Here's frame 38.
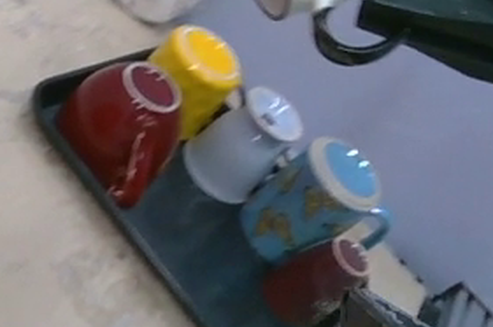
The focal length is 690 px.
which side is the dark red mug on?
Left.
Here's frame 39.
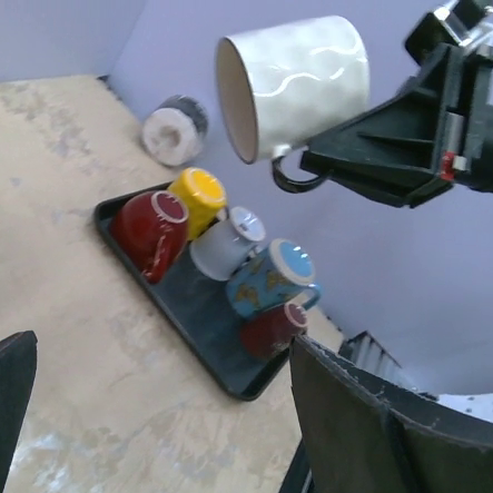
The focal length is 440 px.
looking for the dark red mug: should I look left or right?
Left.
